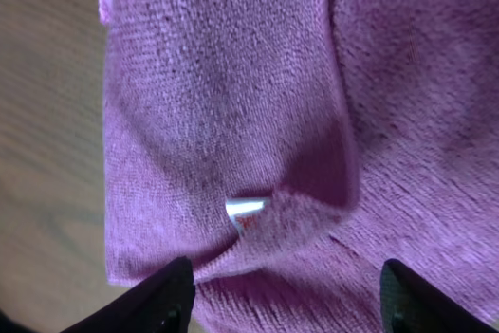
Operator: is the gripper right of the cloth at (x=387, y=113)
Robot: no
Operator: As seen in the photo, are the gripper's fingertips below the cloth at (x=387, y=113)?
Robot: yes
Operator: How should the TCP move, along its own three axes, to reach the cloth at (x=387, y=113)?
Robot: 1.6 inches to the right, 1.6 inches up and 1.8 inches forward
